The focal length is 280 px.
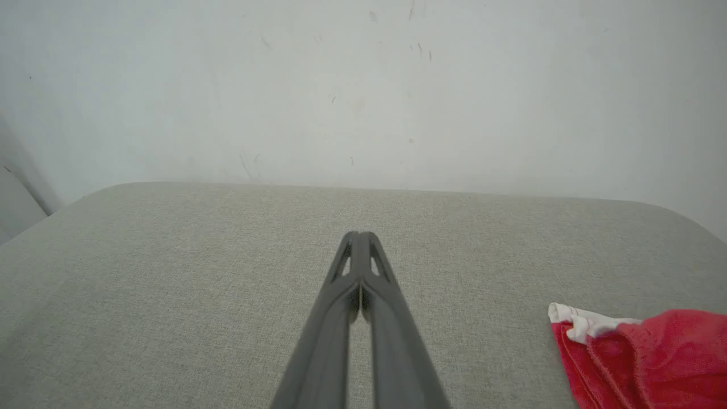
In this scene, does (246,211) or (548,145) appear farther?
(548,145)

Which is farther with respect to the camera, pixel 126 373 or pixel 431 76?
pixel 431 76

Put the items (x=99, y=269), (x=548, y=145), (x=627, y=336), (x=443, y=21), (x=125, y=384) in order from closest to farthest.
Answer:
(x=627, y=336)
(x=125, y=384)
(x=99, y=269)
(x=443, y=21)
(x=548, y=145)

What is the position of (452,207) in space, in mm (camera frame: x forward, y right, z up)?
(414, 135, -5)

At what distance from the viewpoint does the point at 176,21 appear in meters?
0.512

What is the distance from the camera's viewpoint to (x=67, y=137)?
0.721m

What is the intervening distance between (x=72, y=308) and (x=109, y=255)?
0.083m

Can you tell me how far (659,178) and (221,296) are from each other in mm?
772

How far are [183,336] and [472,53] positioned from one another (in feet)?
1.797

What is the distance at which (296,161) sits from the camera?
639 mm

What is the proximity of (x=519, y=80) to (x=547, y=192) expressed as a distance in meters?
0.245

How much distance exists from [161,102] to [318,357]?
0.754 meters

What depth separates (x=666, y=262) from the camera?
304mm

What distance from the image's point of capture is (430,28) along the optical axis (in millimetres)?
450

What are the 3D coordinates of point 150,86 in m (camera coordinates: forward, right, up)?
(0.597, -0.460, 0.258)

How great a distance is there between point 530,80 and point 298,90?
418 mm

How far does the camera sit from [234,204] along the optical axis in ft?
1.438

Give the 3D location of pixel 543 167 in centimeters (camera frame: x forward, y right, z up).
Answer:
(55.0, 36.3, 7.4)

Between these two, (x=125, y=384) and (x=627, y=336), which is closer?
(x=627, y=336)

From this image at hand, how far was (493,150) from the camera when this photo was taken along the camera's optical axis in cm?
54.8

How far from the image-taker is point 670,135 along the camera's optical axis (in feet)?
1.546

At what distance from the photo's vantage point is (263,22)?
1.605 feet

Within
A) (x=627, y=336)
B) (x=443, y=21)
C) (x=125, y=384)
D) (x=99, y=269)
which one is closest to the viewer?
(x=627, y=336)
